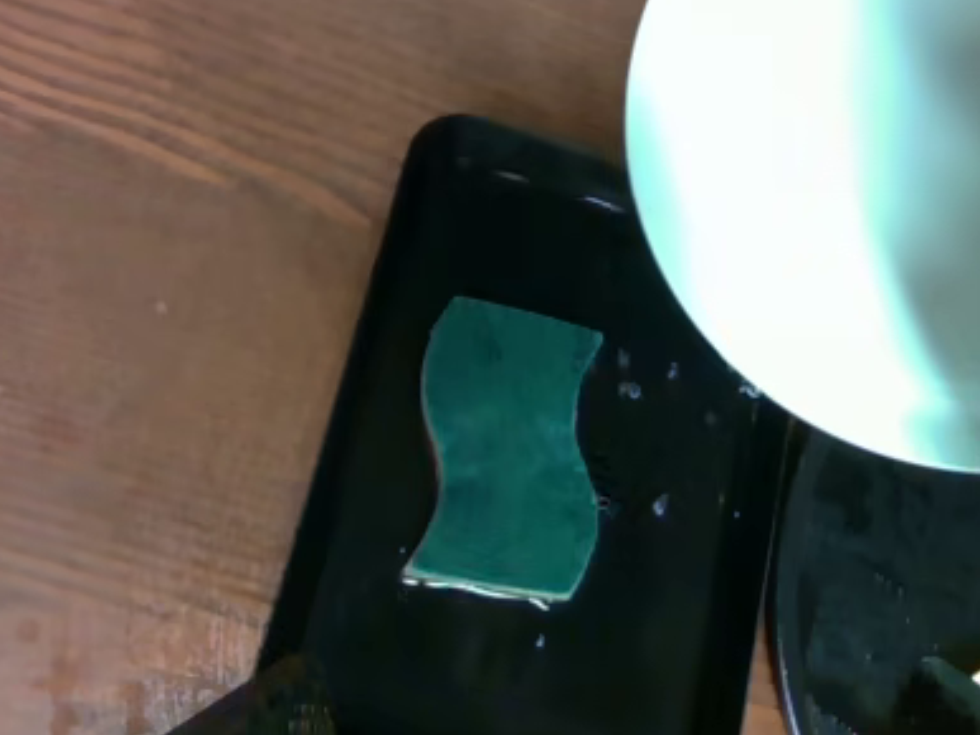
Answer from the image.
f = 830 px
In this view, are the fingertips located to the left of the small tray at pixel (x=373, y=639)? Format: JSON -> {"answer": false}
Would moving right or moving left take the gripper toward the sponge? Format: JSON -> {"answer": "left"}
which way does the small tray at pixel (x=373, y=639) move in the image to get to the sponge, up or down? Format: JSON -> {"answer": "up"}
